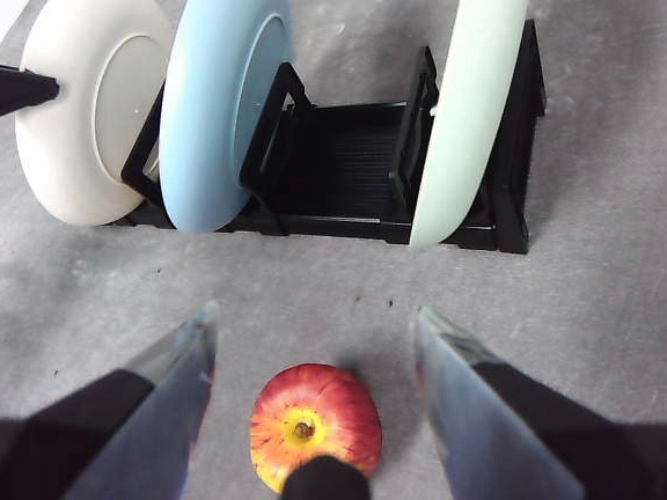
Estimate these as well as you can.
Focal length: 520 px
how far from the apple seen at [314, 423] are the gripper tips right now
The gap is 0.160 m.
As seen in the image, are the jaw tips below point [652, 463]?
No.
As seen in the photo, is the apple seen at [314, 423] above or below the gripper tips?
The apple seen at [314, 423] appears below the gripper tips in the photo.
